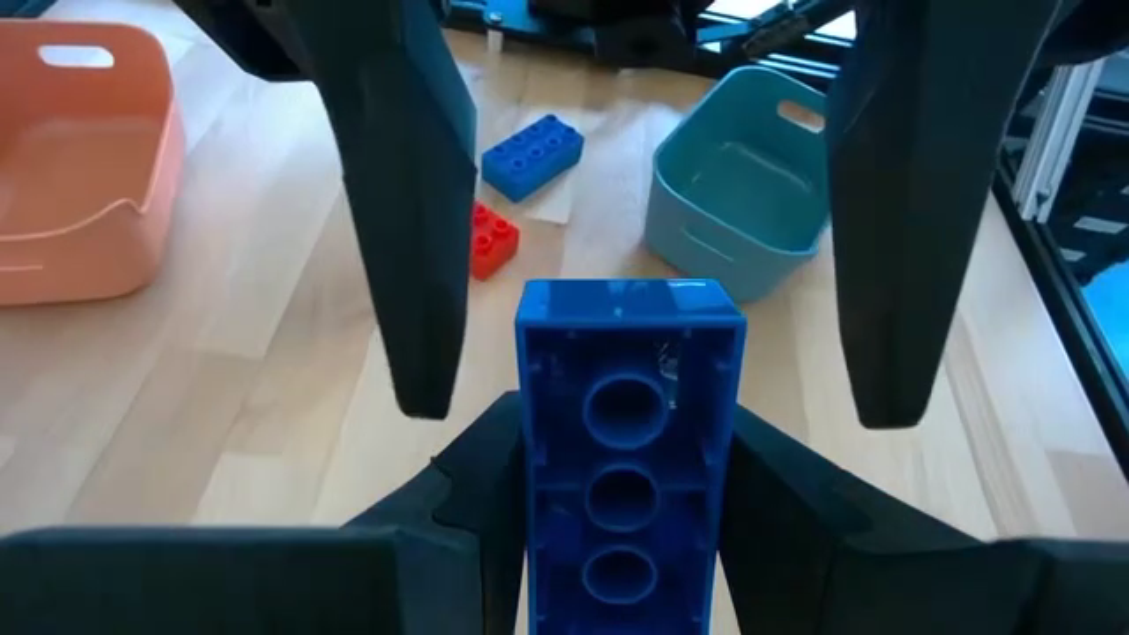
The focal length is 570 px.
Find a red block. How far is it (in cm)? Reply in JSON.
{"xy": [496, 235], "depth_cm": 32.3}
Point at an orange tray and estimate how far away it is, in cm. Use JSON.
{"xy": [92, 131], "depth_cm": 34.1}
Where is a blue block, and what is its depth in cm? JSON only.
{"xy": [628, 343], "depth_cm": 8.7}
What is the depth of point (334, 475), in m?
0.257
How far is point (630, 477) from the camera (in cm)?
9.7
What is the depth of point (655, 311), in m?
0.085
